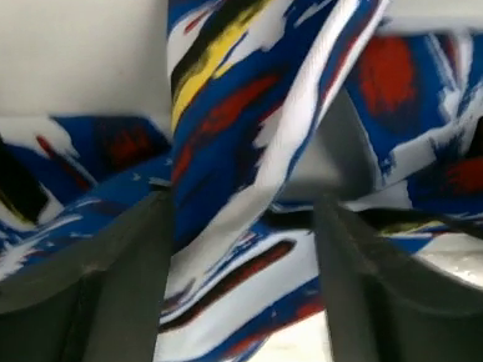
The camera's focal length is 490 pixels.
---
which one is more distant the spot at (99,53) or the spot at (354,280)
the spot at (99,53)
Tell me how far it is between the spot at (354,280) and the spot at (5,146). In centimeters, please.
22.4 cm
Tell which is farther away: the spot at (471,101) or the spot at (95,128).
the spot at (95,128)
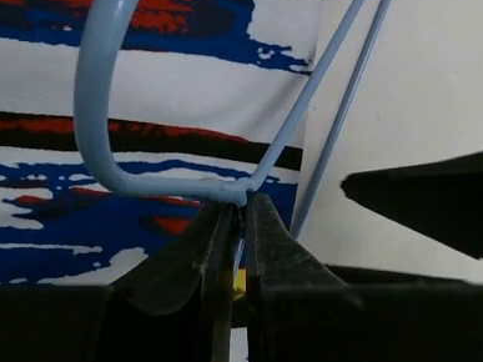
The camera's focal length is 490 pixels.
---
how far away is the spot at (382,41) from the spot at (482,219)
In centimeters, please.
11.9 cm
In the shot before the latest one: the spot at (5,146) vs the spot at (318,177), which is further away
the spot at (318,177)
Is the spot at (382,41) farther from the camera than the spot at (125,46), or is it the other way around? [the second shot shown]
the spot at (382,41)
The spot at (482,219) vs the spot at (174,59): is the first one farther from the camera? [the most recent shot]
yes
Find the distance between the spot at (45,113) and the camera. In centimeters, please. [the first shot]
25.5 cm
